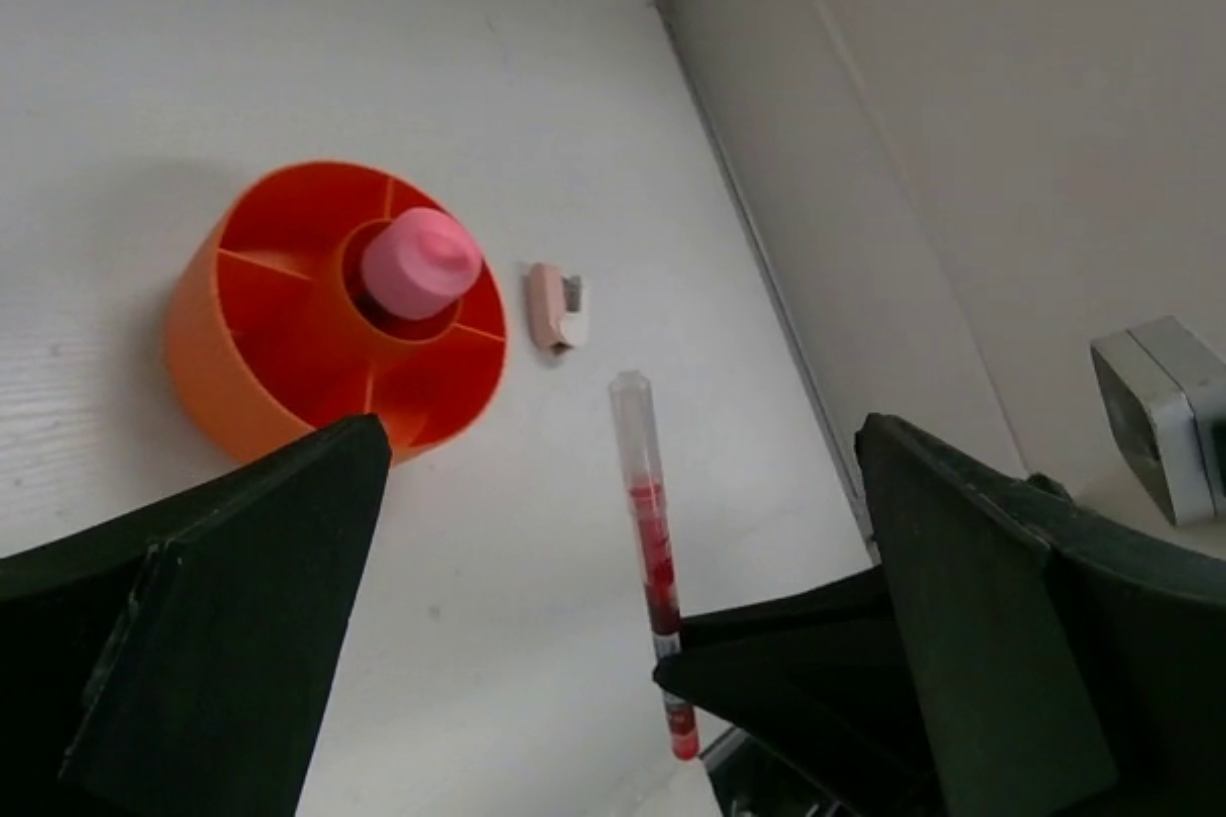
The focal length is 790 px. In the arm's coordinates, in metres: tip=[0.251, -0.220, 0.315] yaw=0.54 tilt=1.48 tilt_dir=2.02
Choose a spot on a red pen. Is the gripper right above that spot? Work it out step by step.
Red pen: at (662, 595)
Where the gripper would land: (148, 649)
Offset right in the picture ≈ 0.072 m
Offset up in the picture ≈ -0.008 m (measured in the arm's xy plane; from this camera angle, the point appears above the landing spot)
Picture right, in the arm's axes = (cos(yaw), sin(yaw)) = (cos(0.54), sin(0.54)) = (0.858, 0.514)
Picture up, in the arm's axes = (-sin(yaw), cos(yaw)) = (-0.514, 0.858)
Move = offset right × picture right + offset up × picture up = 0.072 × (0.858, 0.514) + (-0.008) × (-0.514, 0.858) = (0.066, 0.030) m
New position = tip + move = (0.251, -0.220) + (0.066, 0.030) = (0.317, -0.190) m
Length of the move = √(0.066² + 0.030²) = 0.072 m
Lined up (within 0.02 m)? 0.072 ≥ 0.02, so no
